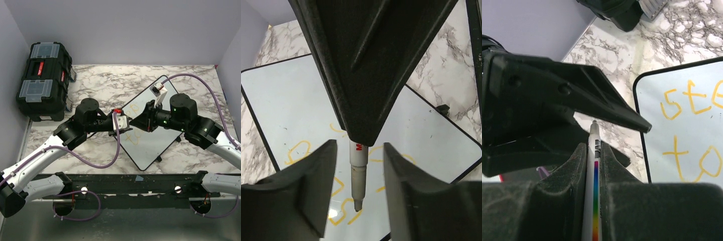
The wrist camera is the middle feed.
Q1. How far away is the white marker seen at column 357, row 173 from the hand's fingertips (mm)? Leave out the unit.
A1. 45

